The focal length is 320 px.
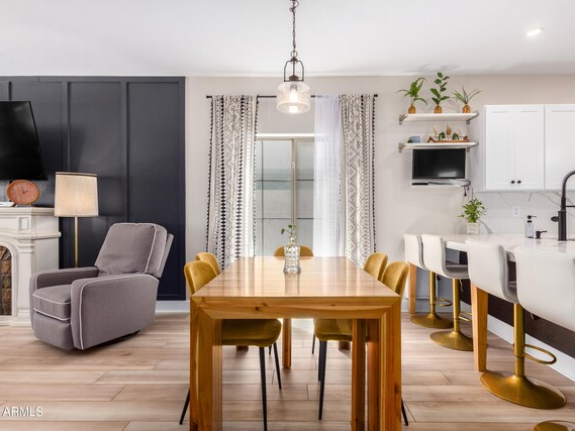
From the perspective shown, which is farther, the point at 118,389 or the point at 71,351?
the point at 71,351

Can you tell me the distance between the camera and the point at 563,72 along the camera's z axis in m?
3.63

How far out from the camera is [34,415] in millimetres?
1873

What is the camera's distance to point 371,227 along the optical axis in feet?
12.1

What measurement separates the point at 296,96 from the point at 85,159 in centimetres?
301

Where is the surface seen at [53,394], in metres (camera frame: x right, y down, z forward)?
(-1.50, 1.14, 2.07)

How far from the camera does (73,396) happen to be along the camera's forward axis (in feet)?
6.69

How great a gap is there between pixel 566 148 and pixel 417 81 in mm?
1729

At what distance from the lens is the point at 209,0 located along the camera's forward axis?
2.49 m

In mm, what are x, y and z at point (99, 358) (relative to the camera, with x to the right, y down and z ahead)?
(-1477, 1129, 2541)

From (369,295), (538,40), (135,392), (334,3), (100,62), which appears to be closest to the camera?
(369,295)

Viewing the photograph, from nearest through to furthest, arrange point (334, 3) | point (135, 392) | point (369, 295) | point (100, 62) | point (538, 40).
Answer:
point (369, 295) → point (135, 392) → point (334, 3) → point (538, 40) → point (100, 62)

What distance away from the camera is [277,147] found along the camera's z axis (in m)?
3.95

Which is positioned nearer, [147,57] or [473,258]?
[473,258]

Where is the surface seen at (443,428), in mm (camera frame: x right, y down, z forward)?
(837, 1144, 1687)

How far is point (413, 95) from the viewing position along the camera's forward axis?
360 centimetres

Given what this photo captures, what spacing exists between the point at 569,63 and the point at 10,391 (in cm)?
579

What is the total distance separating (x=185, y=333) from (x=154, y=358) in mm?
526

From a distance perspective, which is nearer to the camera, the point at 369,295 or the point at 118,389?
the point at 369,295

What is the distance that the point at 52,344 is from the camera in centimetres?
275

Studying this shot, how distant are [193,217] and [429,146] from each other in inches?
113

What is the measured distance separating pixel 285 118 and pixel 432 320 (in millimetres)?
2763

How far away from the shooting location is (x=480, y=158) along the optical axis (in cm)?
350
